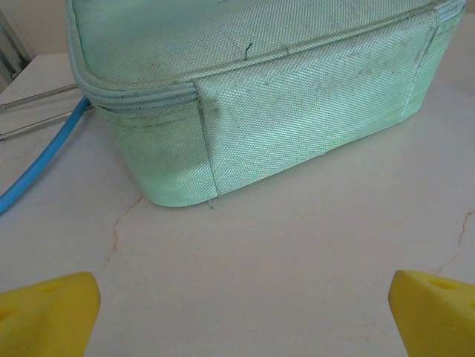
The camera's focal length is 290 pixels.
Input: Please estimate how far the mint-green pouch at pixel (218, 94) lies ahead of the gripper tips along its pointing axis. Report lengths in m. Roughly is fine.
Output: Looks like 0.08 m.
Input: Looking at the image, how far left or right of the fingertips is the mint-green pouch (m)? Roughly is fine.
Output: 0.01 m to the left or so.
Input: I want to point straight at the mint-green pouch. In my camera view, up or down?
Output: Move up in the image.
